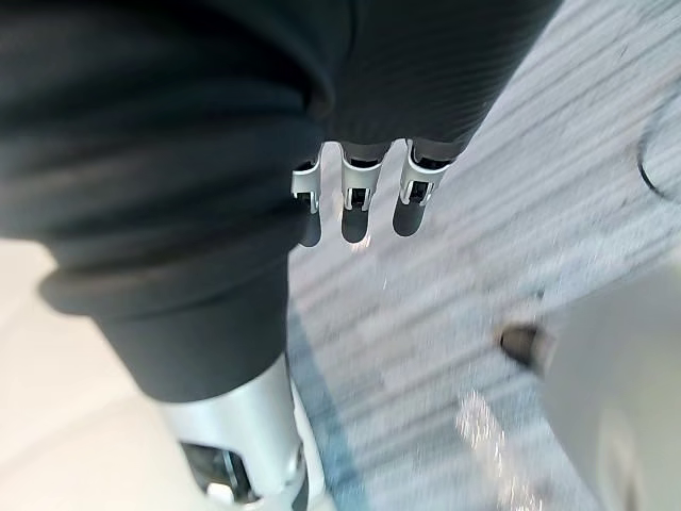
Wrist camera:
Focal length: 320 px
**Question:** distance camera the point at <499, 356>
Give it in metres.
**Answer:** 0.538 metres

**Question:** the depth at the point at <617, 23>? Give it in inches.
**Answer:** 22.5 inches

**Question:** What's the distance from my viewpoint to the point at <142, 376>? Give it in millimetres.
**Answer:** 61 millimetres

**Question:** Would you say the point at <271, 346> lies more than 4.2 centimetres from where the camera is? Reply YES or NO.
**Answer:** YES

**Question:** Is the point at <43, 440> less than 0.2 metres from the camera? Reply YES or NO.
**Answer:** NO

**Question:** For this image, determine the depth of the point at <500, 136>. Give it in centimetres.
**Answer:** 62.1 centimetres

